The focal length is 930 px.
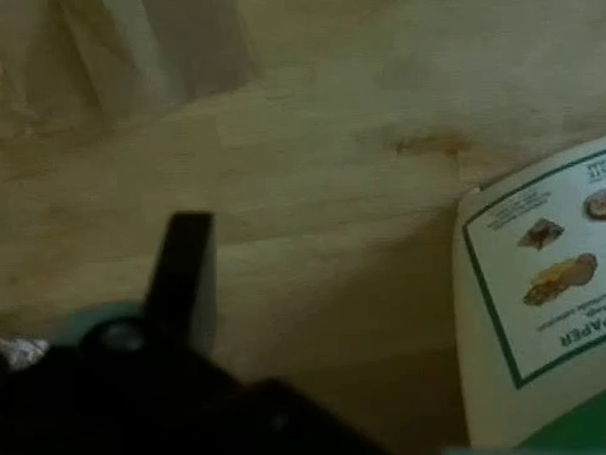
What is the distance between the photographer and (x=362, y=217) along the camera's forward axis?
54.2cm

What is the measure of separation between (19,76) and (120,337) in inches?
14.78

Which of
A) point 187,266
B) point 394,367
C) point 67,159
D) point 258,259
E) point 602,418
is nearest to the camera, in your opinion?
point 187,266

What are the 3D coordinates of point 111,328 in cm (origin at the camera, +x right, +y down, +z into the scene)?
(-2.4, 1.2, 11.6)

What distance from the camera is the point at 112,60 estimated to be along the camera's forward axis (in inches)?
17.95

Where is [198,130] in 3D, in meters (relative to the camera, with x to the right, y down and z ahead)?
(-0.056, -0.052, 0.493)

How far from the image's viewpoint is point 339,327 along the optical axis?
0.598 metres

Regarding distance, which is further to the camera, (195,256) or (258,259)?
(258,259)

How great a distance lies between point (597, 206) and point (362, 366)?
21.3 centimetres

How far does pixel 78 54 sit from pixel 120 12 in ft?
0.104

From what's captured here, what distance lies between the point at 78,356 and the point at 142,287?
0.453m

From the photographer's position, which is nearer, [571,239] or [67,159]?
[571,239]

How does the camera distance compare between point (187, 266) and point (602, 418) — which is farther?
point (602, 418)

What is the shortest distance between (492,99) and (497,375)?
148 mm

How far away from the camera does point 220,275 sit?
562mm

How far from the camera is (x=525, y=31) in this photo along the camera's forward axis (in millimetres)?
470

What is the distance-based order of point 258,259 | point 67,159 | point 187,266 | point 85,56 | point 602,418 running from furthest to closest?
point 258,259 → point 67,159 → point 85,56 → point 602,418 → point 187,266

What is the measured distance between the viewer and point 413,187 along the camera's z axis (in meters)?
0.531

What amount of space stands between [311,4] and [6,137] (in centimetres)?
17.6

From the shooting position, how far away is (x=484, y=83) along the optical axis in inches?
19.25

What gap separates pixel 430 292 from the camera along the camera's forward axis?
0.585 meters

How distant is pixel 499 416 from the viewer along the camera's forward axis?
0.427 metres

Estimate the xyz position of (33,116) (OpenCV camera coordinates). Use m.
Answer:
(-0.140, -0.058, 0.478)
